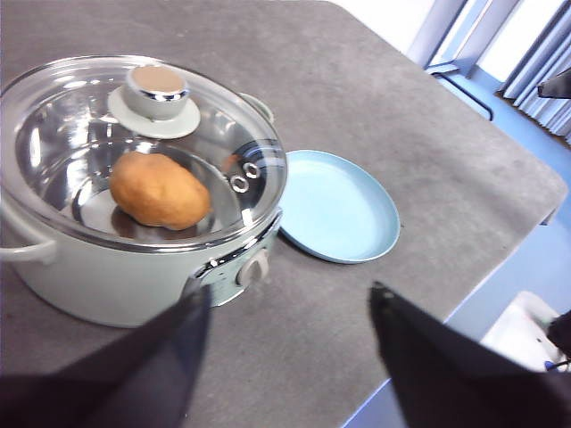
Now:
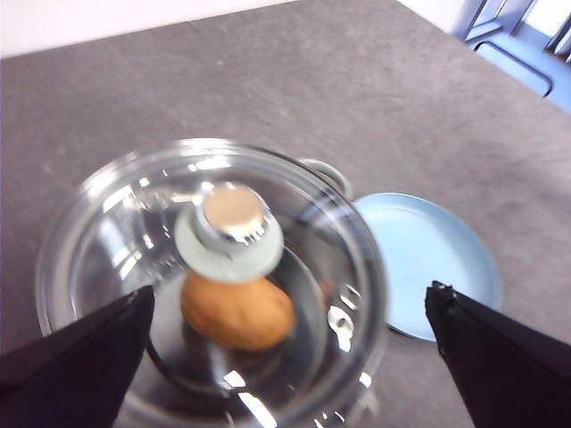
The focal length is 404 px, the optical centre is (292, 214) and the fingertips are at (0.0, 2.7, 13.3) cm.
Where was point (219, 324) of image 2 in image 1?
[141, 193]
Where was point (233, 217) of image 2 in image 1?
[157, 87]
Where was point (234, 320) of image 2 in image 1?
[154, 191]
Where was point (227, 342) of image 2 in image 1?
[147, 217]
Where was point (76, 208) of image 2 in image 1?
[31, 82]
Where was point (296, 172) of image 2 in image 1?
[222, 95]
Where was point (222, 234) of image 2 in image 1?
[145, 92]
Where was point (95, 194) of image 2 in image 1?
[49, 77]
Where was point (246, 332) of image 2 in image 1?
[164, 204]
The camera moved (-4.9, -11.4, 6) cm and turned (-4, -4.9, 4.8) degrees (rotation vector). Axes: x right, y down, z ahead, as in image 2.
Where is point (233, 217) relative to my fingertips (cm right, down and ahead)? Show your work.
In image 1: (157, 87)
Lens distortion: small
Without the rotation = (157, 87) rotated by (4, 4.9, -4.8) degrees = (181, 69)
Shift in y = 69 − 217 = -148 px
Pixels from centre = 69 − 214 = -145 px
Depth = (focal length × move down − pixels from centre × move ahead) / shift = (404 × (-11.4) − (-145) × 6) / (-148) = (-4605.6 − (-870)) / (-148) = -3735.6 / (-148) = 25.2 cm
Right of the camera = (x − centre x) × depth / focal length = (233 − 292) × 25.2 / 404 = -3.7 cm
Down from the camera = (y − centre y) × depth / focal length = (217 − 214) × 25.2 / 404 = 0.2 cm
From the fingertips = (right, down, depth) − fingertips = (-3.7, 0.2, 25.2) − (0.0, 2.7, 13.3) = (-3.7, -2.5, 11.9) cm
Between the fingers? no
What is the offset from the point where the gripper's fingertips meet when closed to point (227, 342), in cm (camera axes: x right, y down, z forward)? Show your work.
In image 1: (147, 217)
Lens distortion: small
Without the rotation = (147, 217) rotated by (4, 4.9, -4.8) degrees = (184, 199)
Shift in y = 199 − 342 = -143 px
Pixels from centre = 199 − 214 = -15 px
Depth = (focal length × move down − pixels from centre × move ahead) / shift = (404 × (-11.4) − (-15) × 6) / (-143) = (-4605.6 − (-90)) / (-143) = -4515.6 / (-143) = 31.6 cm
Right of the camera = (x − centre x) × depth / focal length = (227 − 292) × 31.6 / 404 = -5.1 cm
Down from the camera = (y − centre y) × depth / focal length = (342 − 214) × 31.6 / 404 = 10.0 cm
From the fingertips = (right, down, depth) − fingertips = (-5.1, 10.0, 31.6) − (0.0, 2.7, 13.3) = (-5.1, 7.3, 18.3) cm
Between the fingers? no
